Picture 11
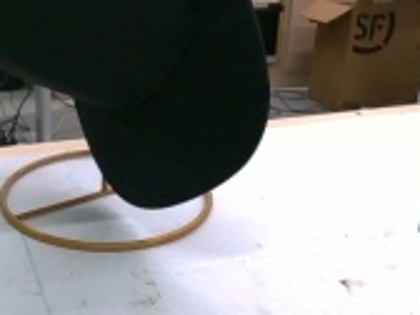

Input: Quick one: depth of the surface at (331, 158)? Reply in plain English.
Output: Close to 20.7 inches.
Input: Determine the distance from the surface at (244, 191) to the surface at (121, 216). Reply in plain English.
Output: The distance is about 4.2 inches.
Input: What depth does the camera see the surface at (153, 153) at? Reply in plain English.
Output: I'd say 13.1 inches.
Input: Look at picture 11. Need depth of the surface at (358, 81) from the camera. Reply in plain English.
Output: It's 110.7 inches away.
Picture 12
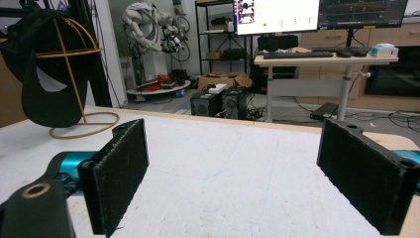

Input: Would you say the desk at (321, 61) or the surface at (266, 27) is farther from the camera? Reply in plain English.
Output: I'd go with the surface at (266, 27).
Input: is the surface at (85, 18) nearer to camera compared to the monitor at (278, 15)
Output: Yes.
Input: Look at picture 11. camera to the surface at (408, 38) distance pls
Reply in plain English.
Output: It's about 110.3 inches away.
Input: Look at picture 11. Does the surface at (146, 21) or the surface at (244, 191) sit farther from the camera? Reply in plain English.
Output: The surface at (244, 191) is further.
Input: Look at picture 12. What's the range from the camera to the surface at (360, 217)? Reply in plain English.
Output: 9.3 inches or so.
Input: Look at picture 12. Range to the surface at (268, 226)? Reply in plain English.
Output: It's roughly 9.1 inches from the lens.
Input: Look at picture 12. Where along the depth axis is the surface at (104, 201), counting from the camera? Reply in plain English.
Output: Somewhere near 2.6 inches.
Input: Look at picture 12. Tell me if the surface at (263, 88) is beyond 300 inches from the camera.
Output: No.
